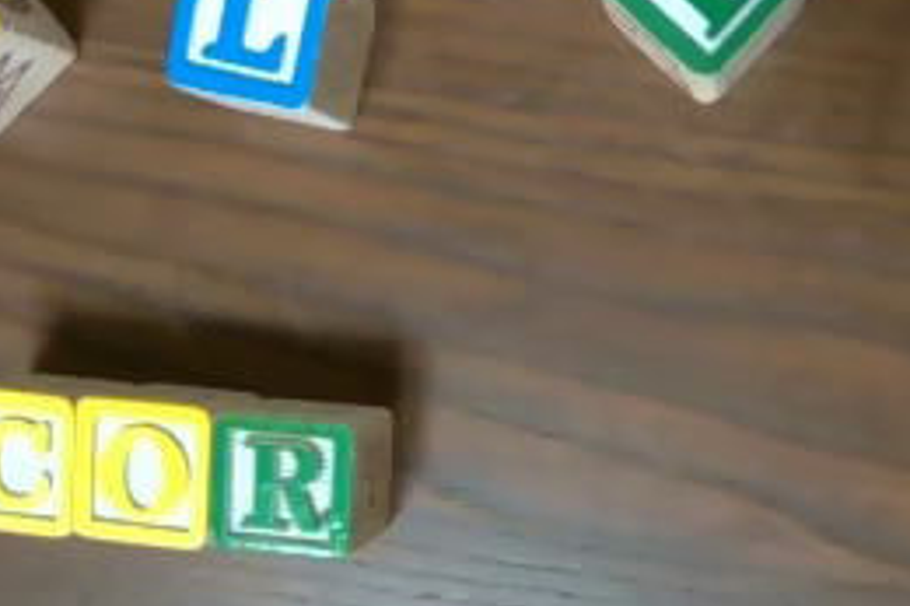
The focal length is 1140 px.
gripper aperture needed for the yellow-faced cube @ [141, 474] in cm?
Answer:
3.0
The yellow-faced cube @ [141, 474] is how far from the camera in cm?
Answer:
23.5
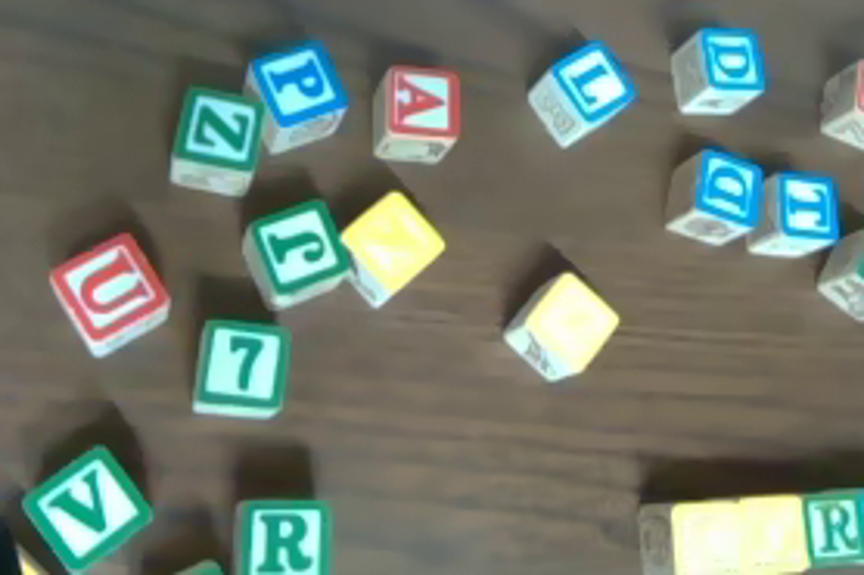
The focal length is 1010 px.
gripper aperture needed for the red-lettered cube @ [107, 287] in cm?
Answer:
3.2
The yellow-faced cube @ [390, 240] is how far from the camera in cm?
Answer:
38.7
